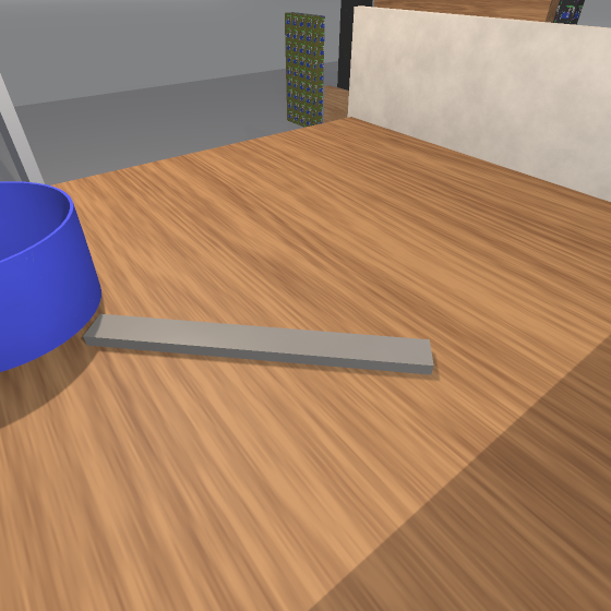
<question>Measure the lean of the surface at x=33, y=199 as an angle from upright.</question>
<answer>Approximately 1°</answer>
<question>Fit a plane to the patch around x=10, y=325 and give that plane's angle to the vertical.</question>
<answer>Approximately 2°</answer>
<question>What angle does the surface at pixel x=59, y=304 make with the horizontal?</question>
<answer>Approximately 88°</answer>
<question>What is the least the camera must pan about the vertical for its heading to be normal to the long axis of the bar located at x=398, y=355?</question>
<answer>Approximately 7°</answer>
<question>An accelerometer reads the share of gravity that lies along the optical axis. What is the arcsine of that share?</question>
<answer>Approximately 39°</answer>
